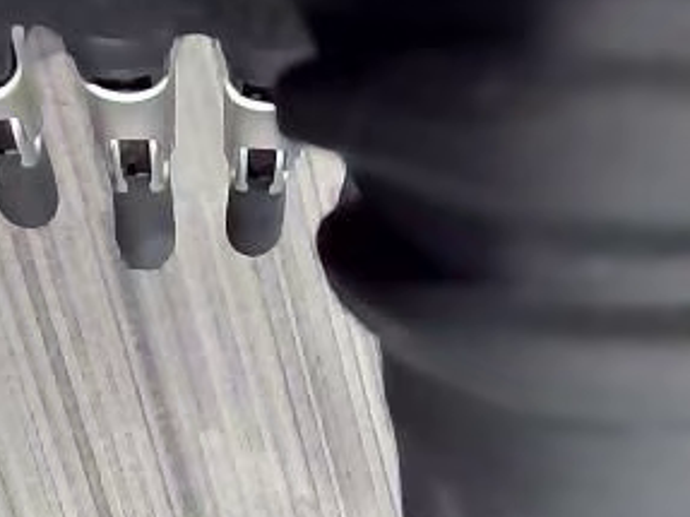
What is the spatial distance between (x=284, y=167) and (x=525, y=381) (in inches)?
4.53

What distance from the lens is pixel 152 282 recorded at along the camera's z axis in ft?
1.870

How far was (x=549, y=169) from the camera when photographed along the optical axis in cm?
5.1

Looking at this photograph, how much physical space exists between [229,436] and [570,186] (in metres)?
0.572

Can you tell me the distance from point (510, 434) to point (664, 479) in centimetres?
1.4

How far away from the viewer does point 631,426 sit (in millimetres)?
66

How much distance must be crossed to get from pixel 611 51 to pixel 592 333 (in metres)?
0.023

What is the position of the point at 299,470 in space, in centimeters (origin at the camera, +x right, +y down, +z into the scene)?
(-4.1, 18.6, 61.7)

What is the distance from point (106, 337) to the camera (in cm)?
55.0

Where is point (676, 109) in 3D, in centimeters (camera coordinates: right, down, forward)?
(2.0, -0.9, 4.9)

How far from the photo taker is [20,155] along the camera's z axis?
0.480 feet

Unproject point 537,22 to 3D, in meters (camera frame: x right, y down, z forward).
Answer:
(0.011, -0.014, 0.049)

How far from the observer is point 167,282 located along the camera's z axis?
1.888 ft

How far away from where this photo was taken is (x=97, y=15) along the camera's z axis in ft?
0.269

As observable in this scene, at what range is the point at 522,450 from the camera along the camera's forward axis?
72 mm

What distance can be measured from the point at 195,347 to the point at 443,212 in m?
0.546

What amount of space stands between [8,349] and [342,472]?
1.012ft

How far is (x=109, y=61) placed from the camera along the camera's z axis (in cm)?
11.8
